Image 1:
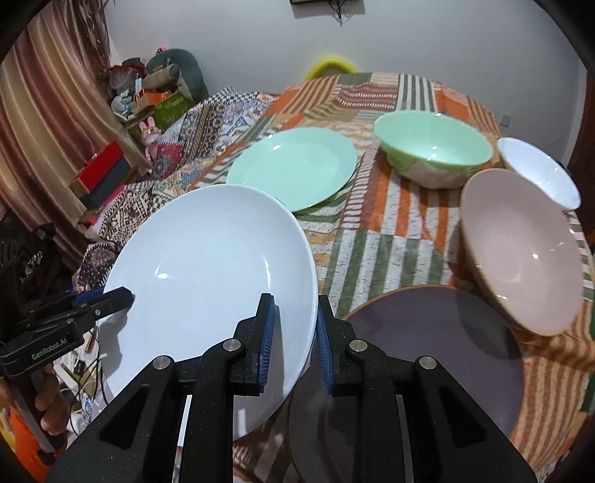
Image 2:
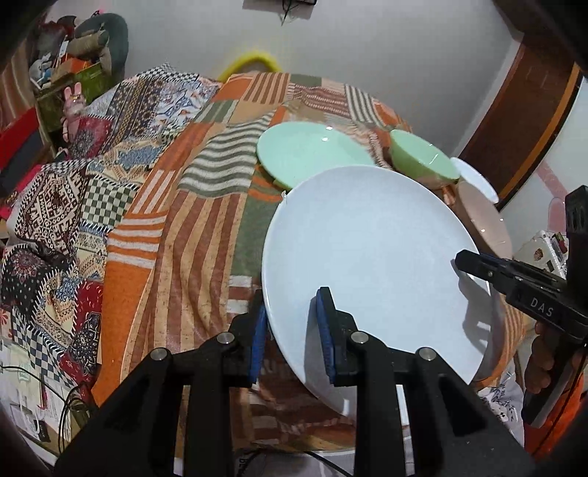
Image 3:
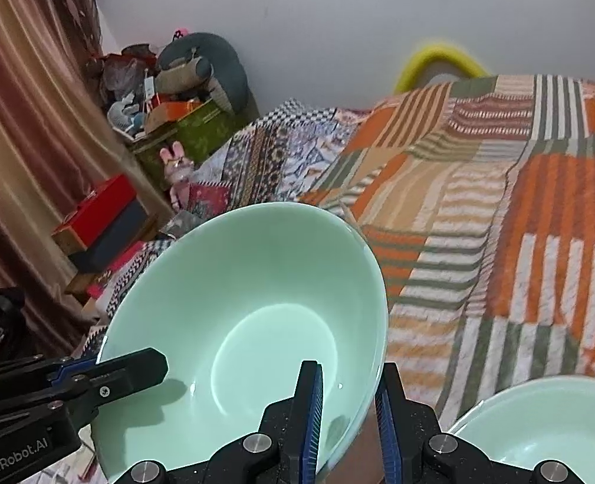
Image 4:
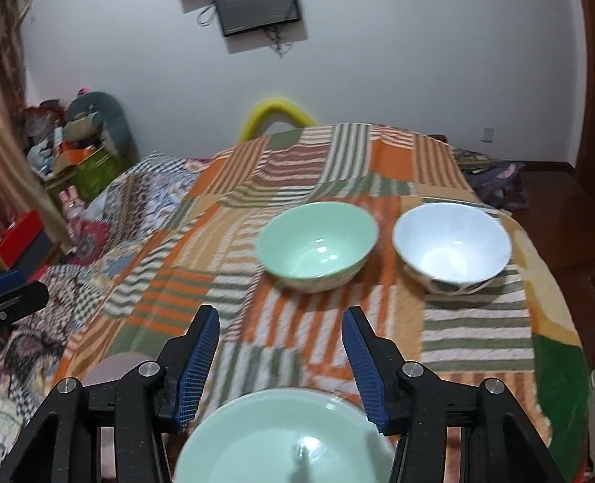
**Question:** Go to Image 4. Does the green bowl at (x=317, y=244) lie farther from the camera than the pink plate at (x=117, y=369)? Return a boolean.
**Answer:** true

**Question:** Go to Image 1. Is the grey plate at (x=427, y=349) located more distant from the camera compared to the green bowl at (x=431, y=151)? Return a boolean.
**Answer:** false

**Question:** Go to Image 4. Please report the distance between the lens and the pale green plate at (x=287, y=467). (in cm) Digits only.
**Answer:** 19.3

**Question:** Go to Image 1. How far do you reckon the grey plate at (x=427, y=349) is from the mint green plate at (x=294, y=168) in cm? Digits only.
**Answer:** 26.7

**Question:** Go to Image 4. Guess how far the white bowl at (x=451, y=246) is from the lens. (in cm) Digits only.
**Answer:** 33.5

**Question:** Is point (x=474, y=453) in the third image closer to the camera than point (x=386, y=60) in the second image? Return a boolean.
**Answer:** true

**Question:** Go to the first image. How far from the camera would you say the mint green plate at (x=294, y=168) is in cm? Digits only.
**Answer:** 30.3

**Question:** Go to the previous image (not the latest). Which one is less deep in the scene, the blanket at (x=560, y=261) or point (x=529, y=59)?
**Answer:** blanket at (x=560, y=261)

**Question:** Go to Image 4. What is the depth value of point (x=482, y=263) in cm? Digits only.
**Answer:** 29.3

